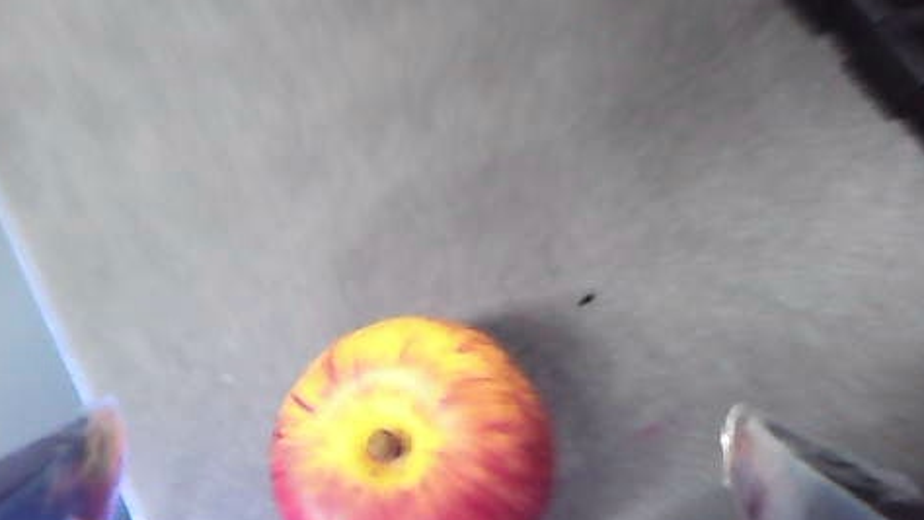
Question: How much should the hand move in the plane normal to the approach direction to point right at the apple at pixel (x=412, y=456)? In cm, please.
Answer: 0.4 left, 4.1 down

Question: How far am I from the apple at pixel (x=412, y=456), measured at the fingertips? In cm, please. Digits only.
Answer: 6.8

